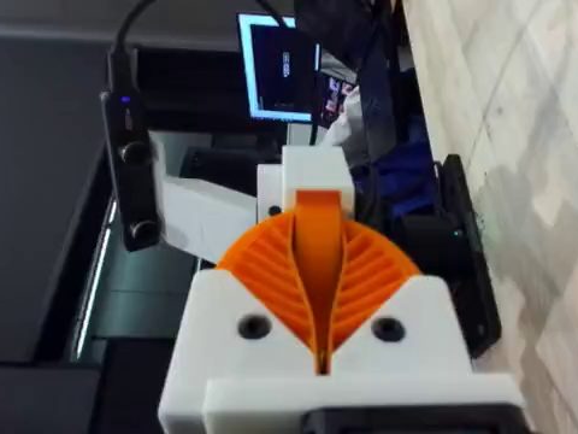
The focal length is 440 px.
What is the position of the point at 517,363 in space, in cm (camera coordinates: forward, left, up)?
(33.5, -17.7, -11.4)

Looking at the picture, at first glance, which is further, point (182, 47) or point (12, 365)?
point (182, 47)

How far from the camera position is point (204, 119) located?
2.853 meters

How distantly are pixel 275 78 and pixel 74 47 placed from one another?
1312 mm

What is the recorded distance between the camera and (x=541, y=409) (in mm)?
299

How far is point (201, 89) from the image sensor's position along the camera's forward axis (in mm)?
2751

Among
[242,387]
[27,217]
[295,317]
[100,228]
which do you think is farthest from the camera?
[100,228]

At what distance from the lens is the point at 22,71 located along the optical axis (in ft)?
7.665

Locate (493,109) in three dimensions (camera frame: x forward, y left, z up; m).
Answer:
(0.394, -0.187, 0.099)

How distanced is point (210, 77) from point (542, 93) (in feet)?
8.472

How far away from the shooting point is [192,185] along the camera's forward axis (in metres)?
0.319

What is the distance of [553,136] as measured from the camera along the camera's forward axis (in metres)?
0.296

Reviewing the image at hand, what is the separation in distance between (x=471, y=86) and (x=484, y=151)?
0.278 ft

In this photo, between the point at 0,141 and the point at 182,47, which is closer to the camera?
the point at 0,141

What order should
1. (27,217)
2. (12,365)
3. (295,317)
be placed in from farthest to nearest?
(27,217) > (12,365) > (295,317)

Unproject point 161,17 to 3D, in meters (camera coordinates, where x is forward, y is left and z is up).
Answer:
(2.485, 0.709, 1.119)

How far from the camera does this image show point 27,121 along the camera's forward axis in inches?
86.16

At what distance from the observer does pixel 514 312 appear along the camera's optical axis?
0.342 metres

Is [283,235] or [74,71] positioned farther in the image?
[74,71]

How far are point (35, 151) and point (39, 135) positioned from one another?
0.094 m

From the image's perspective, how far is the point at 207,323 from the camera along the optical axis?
0.119 metres

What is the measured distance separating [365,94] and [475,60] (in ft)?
2.132

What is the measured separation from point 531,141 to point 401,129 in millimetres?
536
